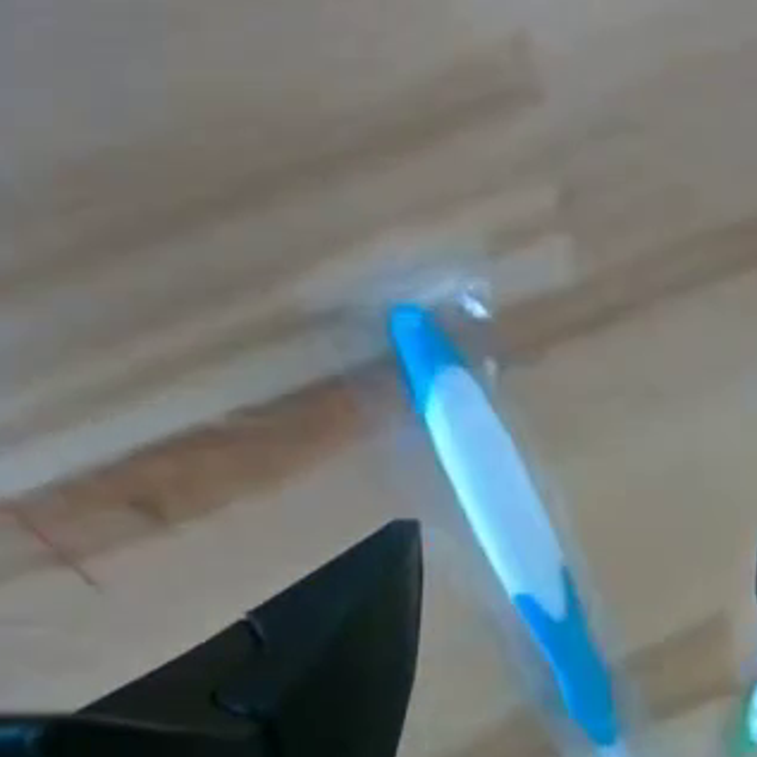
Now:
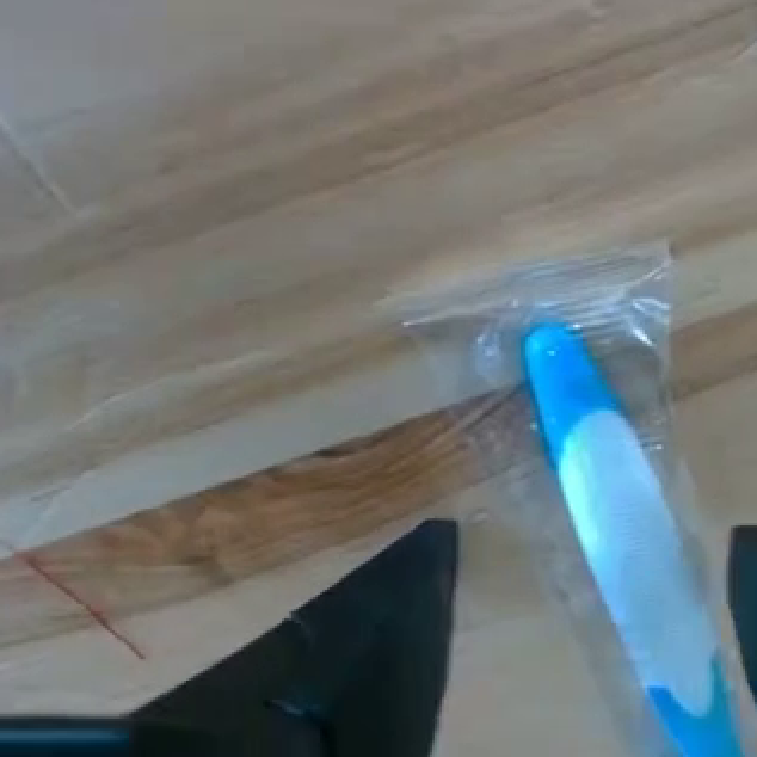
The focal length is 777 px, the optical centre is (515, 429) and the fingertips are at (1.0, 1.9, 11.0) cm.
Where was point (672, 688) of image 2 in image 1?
[535, 595]
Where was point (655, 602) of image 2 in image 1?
[511, 523]
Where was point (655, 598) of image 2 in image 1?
[510, 519]
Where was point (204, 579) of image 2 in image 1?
[150, 522]
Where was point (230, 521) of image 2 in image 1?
[171, 471]
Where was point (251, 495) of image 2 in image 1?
[188, 448]
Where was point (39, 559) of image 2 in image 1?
[15, 508]
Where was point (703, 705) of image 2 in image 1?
[560, 610]
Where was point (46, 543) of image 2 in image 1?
[21, 493]
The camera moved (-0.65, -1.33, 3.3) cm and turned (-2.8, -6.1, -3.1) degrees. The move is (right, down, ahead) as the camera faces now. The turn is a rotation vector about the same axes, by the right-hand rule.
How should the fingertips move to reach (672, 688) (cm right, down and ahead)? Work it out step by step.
Match in image 1: (535, 595)
Lens distortion: small
Corrected for the turn = (535, 595) rotated by (2.8, 6.1, 3.1) degrees = (610, 560)
Disparity in y = 560 - 688 = -128 px
Pixels from centre = 560 - 429 = 131 px
Depth = (focal length × move down - pixels from centre × move ahead) / disparity = (777 × (-1.33) - 131 × 3.3) / (-128) = (-1033.41 - 432.3) / (-128) = -1465.71 / (-128) = 11.5 cm
Right of the camera = (x - centre x) × depth / focal length = (672 - 515) × 11.5 / 777 = 2.3 cm
Down from the camera = (y - centre y) × depth / focal length = (688 - 429) × 11.5 / 777 = 3.8 cm
From the fingertips = (right, down, depth) - fingertips = (2.3, 3.8, 11.5) - (1.0, 1.9, 11.0) = (1.3, 1.9, 0.5) cm
Would closing now pinch that exact spot? no
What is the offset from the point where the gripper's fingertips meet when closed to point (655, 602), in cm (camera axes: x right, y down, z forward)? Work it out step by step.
Match in image 1: (511, 523)
Lens distortion: small
Corrected for the turn = (511, 523) rotated by (2.8, 6.1, 3.1) degrees = (590, 487)
Disparity in y = 487 - 602 = -115 px
Pixels from centre = 487 - 429 = 58 px
Depth = (focal length × move down - pixels from centre × move ahead) / disparity = (777 × (-1.33) - 58 × 3.3) / (-115) = (-1033.41 - 191.4) / (-115) = -1224.81 / (-115) = 10.7 cm
Right of the camera = (x - centre x) × depth / focal length = (655 - 515) × 10.7 / 777 = 1.9 cm
Down from the camera = (y - centre y) × depth / focal length = (602 - 429) × 10.7 / 777 = 2.4 cm
From the fingertips = (right, down, depth) - fingertips = (1.9, 2.4, 10.7) - (1.0, 1.9, 11.0) = (0.9, 0.5, -0.3) cm
Would closing now pinch that exact spot? yes
